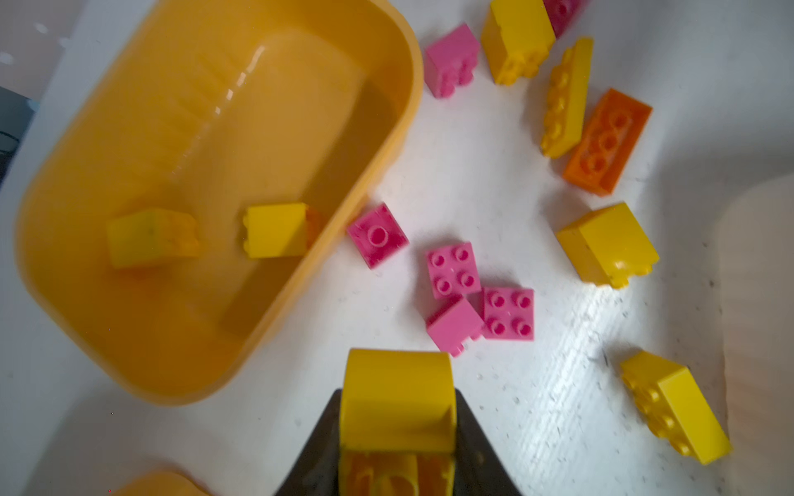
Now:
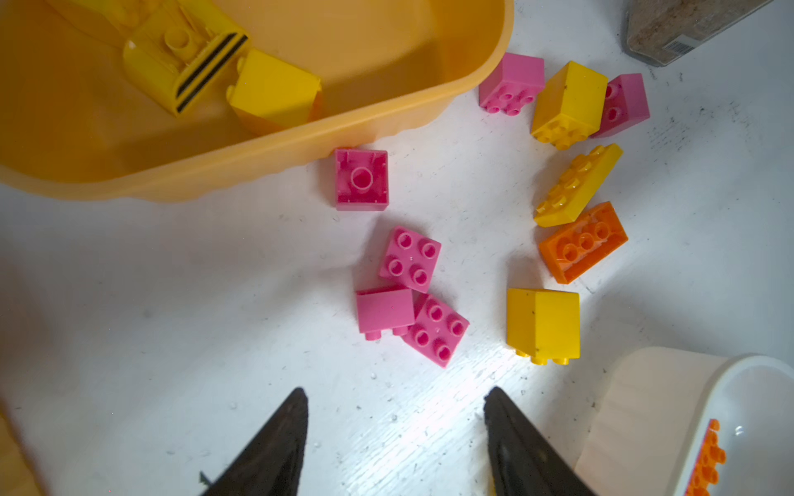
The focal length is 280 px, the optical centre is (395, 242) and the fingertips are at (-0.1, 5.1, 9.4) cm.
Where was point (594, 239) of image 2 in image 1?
[615, 134]
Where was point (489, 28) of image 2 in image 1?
[399, 47]
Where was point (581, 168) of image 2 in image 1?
[560, 83]
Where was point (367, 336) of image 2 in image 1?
[453, 354]
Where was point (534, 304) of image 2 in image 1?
[583, 239]
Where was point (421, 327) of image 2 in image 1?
[493, 318]
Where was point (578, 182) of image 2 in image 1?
[564, 101]
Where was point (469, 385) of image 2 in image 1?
[567, 337]
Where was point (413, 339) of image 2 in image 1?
[492, 333]
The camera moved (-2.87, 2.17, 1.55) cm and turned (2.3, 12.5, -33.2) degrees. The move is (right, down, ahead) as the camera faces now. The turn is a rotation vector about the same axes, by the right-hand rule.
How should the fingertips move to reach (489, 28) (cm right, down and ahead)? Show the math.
Match in image 1: (399, 47)
Lens distortion: small
Without the rotation = (399, 47) rotated by (-2.3, -12.5, 33.2) degrees = (441, 82)
Disparity in y = 82 - 28 = 54 px
Pixels from centre = 82 - 242 = -160 px
Depth = (focal length * move down - pixels from centre * move ahead) / disparity = (280 * 2.17 - (-160) * 1.55) / 54 = (607.6 - (-248)) / 54 = 855.6 / 54 = 15.8 cm
Right of the camera: about 5.3 cm
Down from the camera: about -11.3 cm
From the fingertips = (right, down, depth) - fingertips = (5.3, -11.3, 15.8) - (-0.1, 5.1, 9.4) = (5.4, -16.4, 6.4) cm
Between the fingers? no
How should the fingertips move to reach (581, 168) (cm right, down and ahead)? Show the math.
Match in image 1: (560, 83)
Lens distortion: small, but non-square pixels can throw off triangulation
Depth by eye: about 19.4 cm
Right of the camera: about 12.9 cm
Down from the camera: about -4.8 cm
From the fingertips = (right, down, depth) - fingertips = (12.9, -4.8, 19.4) - (-0.1, 5.1, 9.4) = (13.0, -9.9, 10.0) cm
Between the fingers? no
